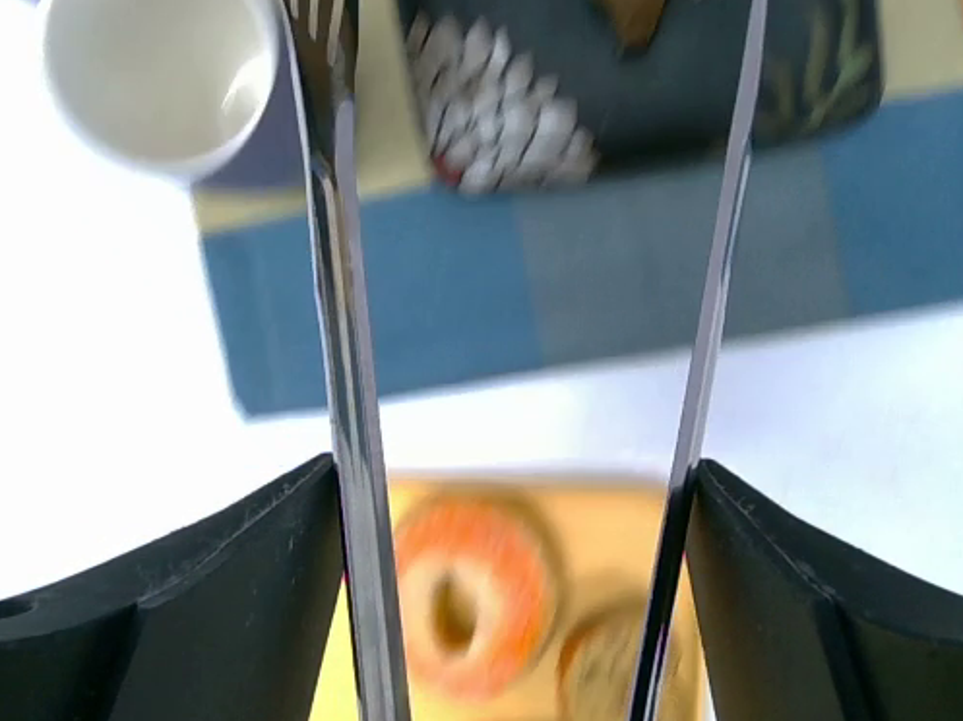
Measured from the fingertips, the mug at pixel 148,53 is 0.230 metres away.
